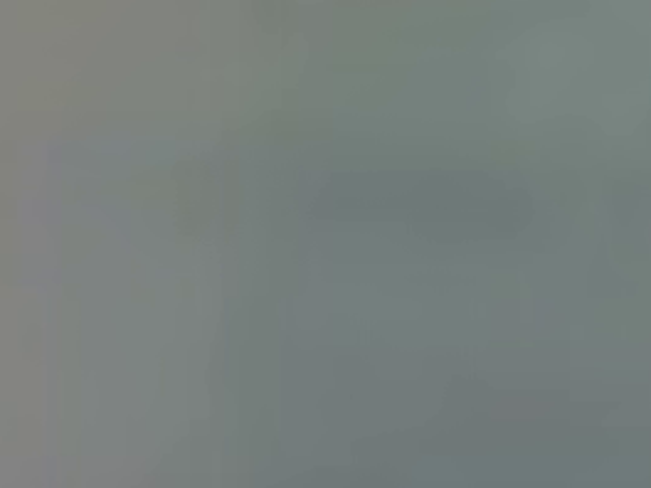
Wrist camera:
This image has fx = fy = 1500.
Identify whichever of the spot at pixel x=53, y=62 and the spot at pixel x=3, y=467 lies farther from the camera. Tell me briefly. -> The spot at pixel x=53, y=62, by depth.
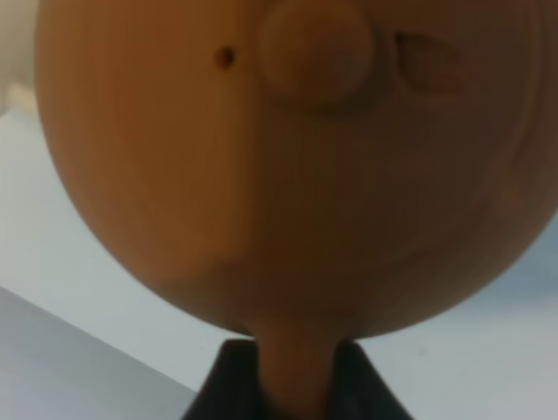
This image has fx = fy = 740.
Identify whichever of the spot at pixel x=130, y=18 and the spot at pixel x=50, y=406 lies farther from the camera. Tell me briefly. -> The spot at pixel x=50, y=406, by depth.
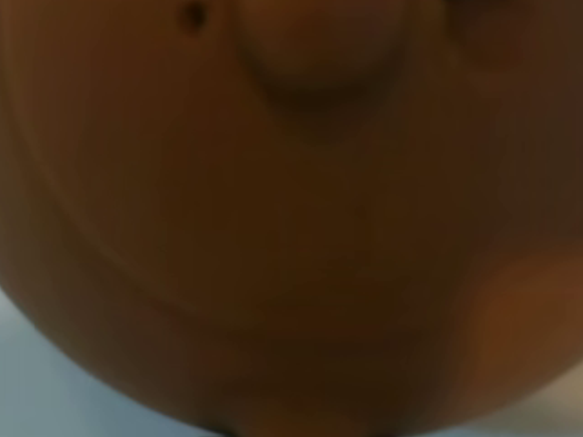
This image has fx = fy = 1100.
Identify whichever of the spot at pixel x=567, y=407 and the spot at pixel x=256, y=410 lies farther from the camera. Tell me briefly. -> The spot at pixel x=567, y=407, by depth.
